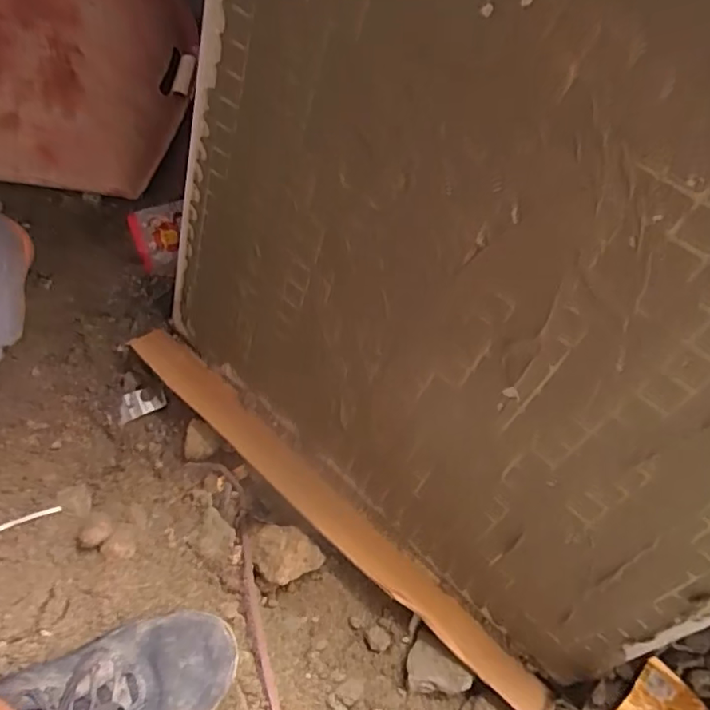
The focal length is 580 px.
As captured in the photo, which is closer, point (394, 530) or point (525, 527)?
point (525, 527)

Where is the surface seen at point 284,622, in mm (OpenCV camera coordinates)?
(-74, 279, 596)

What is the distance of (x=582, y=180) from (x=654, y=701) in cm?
48.1

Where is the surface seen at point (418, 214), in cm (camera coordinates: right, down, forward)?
(4.7, -10.6, 44.6)

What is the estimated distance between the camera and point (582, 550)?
49.1 centimetres

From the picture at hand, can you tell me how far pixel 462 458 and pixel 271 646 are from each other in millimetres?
274

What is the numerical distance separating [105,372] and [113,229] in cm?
22.8

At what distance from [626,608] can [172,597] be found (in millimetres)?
407

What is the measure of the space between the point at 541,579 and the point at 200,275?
0.462 m

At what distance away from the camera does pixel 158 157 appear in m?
0.842

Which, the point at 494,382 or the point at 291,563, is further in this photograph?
the point at 291,563

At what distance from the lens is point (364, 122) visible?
440 millimetres

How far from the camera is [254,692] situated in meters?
0.528

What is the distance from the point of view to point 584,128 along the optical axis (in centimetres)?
35.2

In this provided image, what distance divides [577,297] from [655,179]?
0.086 m

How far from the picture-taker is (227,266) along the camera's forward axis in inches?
24.07

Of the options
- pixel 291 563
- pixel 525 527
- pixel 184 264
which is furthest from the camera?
pixel 184 264

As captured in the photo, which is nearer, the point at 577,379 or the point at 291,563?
the point at 577,379

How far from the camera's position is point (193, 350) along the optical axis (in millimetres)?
719

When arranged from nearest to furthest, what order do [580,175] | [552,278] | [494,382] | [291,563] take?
[580,175] < [552,278] < [494,382] < [291,563]

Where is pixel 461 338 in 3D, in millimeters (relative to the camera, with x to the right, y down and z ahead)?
(83, -13, 470)

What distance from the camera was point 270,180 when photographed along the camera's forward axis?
52.2 centimetres

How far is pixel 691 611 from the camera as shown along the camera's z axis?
45.2 cm
